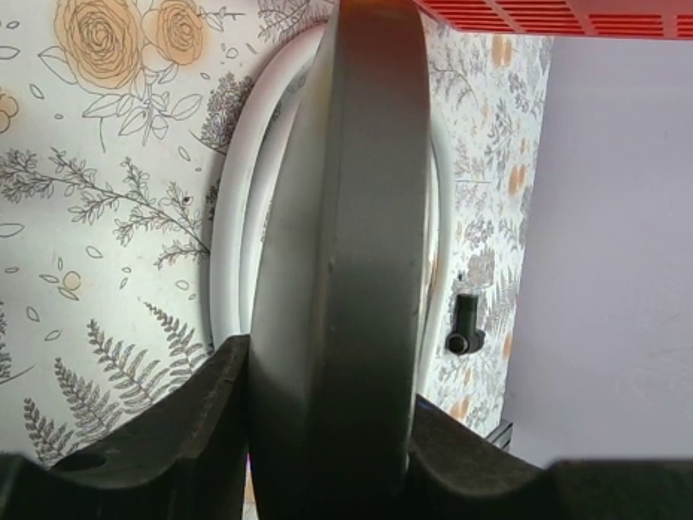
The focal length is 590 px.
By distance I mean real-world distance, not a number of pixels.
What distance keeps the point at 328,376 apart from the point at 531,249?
0.863m

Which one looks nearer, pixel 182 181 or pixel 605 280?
pixel 182 181

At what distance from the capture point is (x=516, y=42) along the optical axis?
0.679 meters

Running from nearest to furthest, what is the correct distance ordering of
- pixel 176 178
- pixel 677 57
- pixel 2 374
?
pixel 2 374
pixel 176 178
pixel 677 57

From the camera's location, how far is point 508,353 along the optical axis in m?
0.855

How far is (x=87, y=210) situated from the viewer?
217 mm

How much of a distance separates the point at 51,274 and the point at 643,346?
0.809 meters

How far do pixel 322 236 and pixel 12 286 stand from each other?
16.9 centimetres

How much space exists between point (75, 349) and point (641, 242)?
78.5cm

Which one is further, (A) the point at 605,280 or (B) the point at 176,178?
(A) the point at 605,280

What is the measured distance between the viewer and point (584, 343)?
0.856 m

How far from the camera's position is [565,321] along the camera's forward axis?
0.867 meters

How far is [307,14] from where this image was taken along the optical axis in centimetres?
32.5

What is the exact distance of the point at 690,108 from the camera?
0.789 metres

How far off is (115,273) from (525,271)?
29.53 inches

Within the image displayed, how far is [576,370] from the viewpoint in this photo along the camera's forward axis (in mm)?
864

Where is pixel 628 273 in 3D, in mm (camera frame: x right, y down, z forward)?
(387, 19, 826)

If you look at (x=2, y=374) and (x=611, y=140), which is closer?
(x=2, y=374)

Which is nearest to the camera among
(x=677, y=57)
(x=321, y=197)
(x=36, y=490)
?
(x=36, y=490)

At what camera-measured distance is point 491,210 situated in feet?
2.231

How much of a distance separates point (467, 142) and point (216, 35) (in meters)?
0.361

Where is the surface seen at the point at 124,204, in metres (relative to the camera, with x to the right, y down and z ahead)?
(-0.090, -0.022, 0.232)

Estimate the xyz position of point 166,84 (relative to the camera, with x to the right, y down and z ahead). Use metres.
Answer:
(-0.076, -0.074, 0.244)
